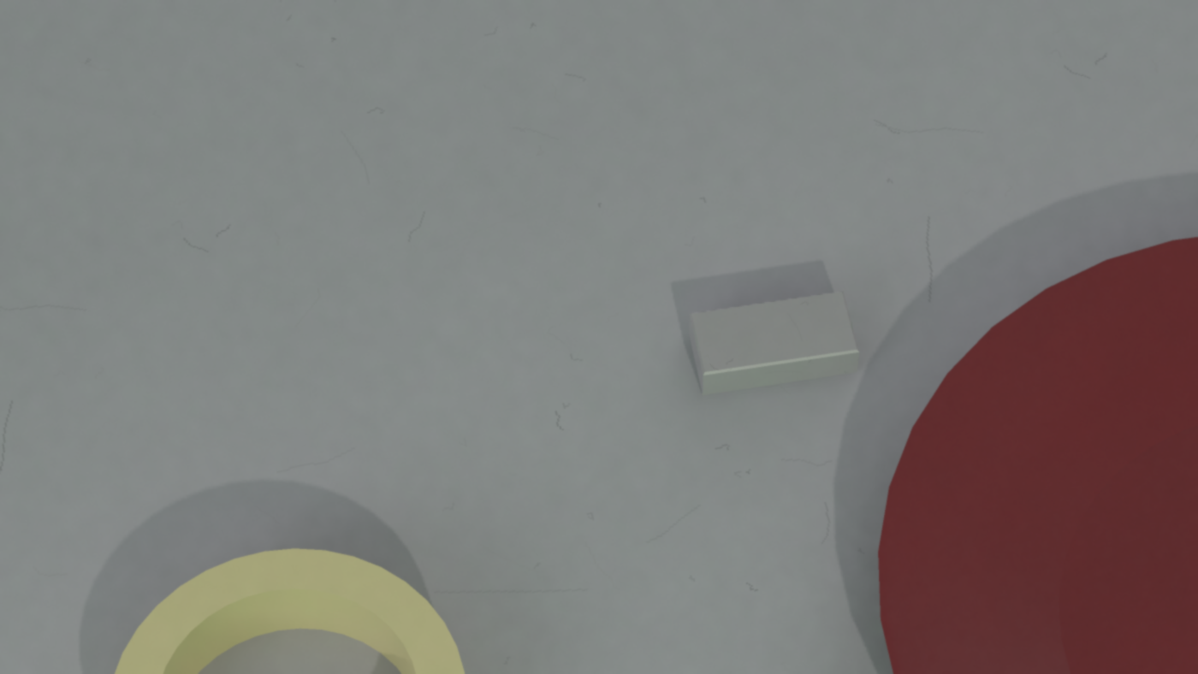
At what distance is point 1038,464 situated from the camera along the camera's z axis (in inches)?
37.27

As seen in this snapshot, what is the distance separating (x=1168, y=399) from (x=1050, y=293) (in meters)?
0.049

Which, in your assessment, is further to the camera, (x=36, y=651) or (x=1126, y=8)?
(x=1126, y=8)

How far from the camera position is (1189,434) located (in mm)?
959

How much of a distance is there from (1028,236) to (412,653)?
25.6 cm

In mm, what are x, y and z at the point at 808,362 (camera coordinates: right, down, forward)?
(65, 8, 968)

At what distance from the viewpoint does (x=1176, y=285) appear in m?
0.972

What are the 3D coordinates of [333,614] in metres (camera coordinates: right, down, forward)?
(-0.079, 0.082, 0.919)

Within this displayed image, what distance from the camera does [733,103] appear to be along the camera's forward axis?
1040 millimetres

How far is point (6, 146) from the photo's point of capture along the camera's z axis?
103.4cm

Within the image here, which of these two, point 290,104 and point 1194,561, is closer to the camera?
point 1194,561

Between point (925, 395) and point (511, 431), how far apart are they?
13.1 centimetres

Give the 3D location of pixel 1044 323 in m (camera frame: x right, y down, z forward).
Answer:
(0.138, -0.004, 0.962)

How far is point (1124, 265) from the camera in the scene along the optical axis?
3.186ft

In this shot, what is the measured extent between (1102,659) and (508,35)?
30.4 cm

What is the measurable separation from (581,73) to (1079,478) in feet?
0.742

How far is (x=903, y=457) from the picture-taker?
3.058 ft

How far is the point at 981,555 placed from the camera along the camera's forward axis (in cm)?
92.6

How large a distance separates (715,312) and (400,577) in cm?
13.2

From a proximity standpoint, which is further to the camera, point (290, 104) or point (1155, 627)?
point (290, 104)

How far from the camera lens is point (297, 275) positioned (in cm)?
100.2
